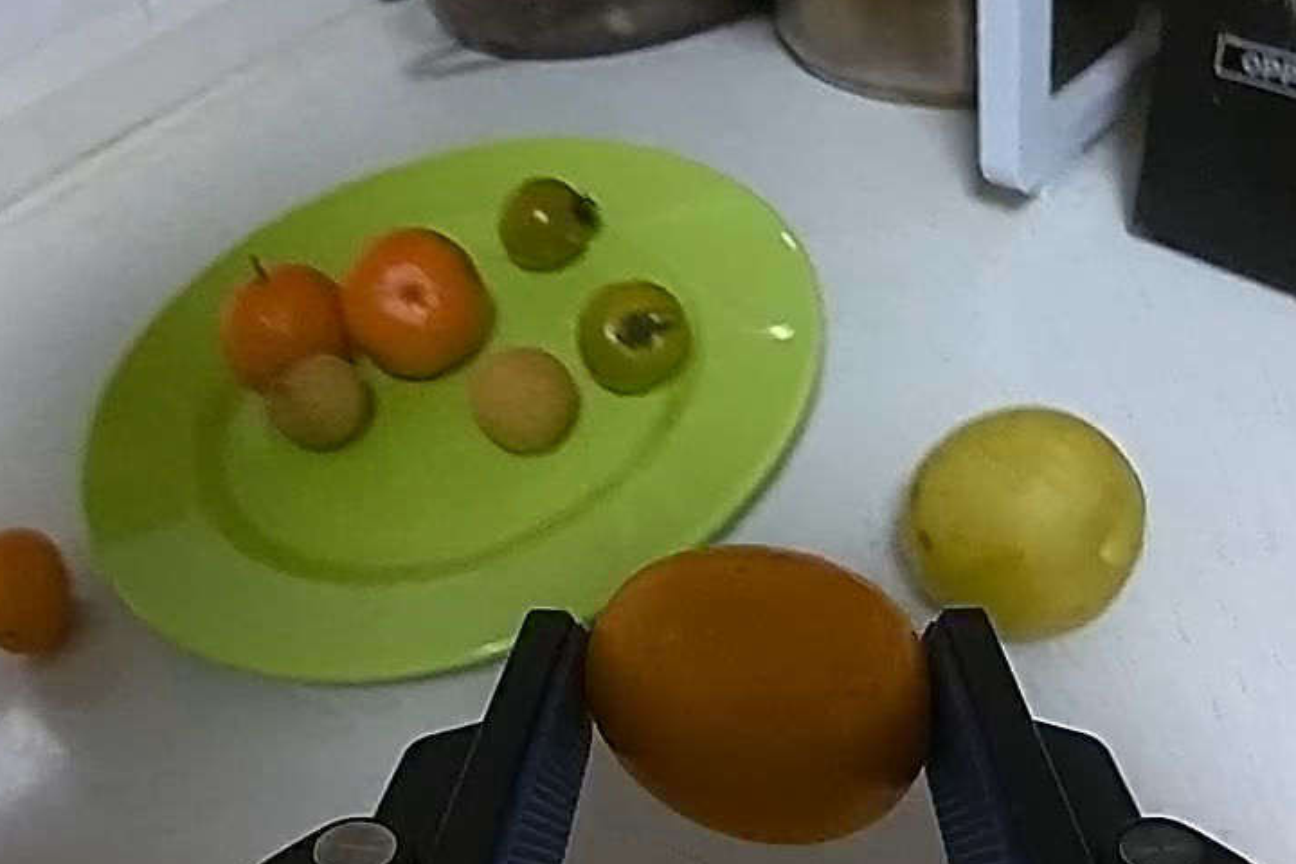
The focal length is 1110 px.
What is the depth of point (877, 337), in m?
0.320
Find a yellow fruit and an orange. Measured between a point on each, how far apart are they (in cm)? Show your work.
Yellow fruit: pixel (1023, 524), depth ≈ 21.0 cm
Orange: pixel (764, 695), depth ≈ 10.3 cm
Gap across the image ≈ 5.2 cm
Depth gap = 21.0 - 10.3 = 10.7 cm
Total distance = sqrt(gap across the image^2 + depth gap^2) = sqrt(5.2^2 + 10.7^2) = 11.9 cm
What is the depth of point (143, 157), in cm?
47.7
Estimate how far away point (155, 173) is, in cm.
46.2
